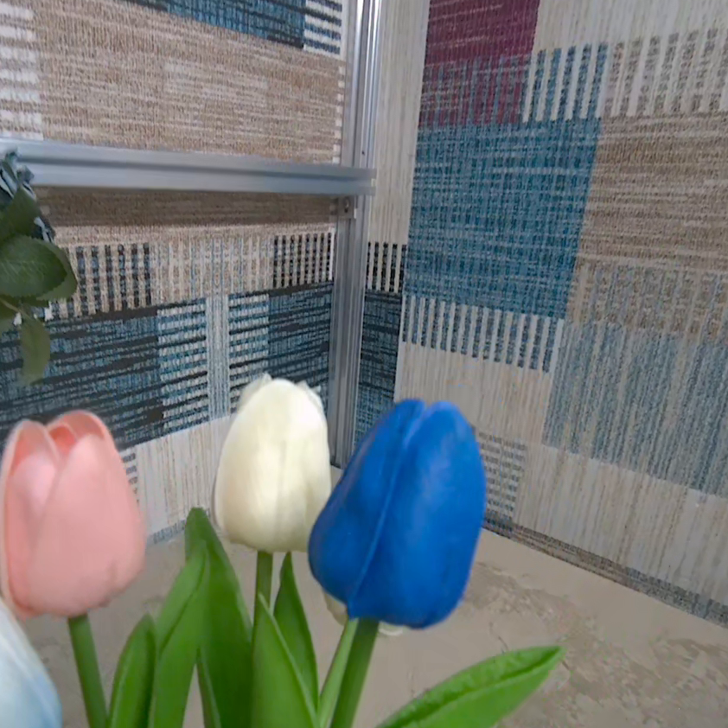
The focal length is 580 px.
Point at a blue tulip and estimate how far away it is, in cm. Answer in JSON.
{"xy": [396, 515], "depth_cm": 11.2}
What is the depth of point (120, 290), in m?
0.599
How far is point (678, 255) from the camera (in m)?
0.572
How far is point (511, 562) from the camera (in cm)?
66.6
